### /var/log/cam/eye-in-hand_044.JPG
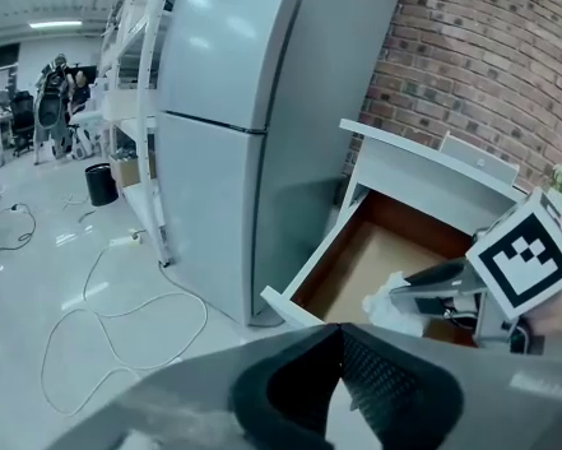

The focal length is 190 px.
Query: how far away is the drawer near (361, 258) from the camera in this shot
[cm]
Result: 36.1
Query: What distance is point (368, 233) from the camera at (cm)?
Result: 38.8
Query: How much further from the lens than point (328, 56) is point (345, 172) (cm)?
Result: 44.0
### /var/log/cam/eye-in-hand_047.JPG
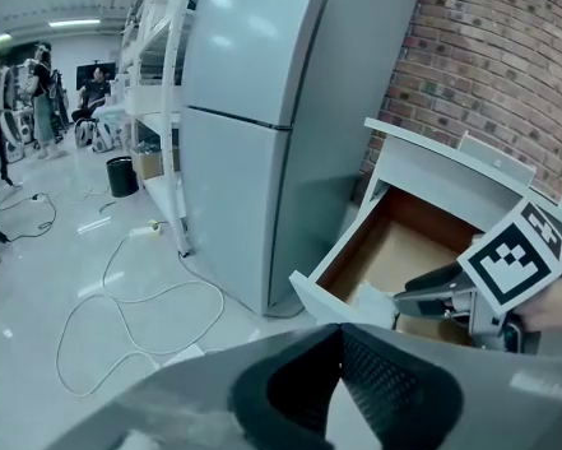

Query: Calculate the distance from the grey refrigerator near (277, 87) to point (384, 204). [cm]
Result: 31.6
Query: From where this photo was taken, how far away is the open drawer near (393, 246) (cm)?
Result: 36.1
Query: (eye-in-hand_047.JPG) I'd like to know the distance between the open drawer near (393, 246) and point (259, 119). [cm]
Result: 38.1
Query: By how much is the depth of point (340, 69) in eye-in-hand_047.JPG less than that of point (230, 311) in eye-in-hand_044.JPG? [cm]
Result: 32.1
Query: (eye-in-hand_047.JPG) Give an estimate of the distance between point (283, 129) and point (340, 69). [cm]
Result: 21.9
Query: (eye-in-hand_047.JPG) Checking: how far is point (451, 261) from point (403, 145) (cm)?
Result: 27.6
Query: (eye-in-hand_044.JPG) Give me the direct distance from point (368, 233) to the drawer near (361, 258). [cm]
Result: 6.3
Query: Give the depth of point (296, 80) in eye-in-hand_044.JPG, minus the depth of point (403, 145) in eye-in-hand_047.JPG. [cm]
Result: 9.9
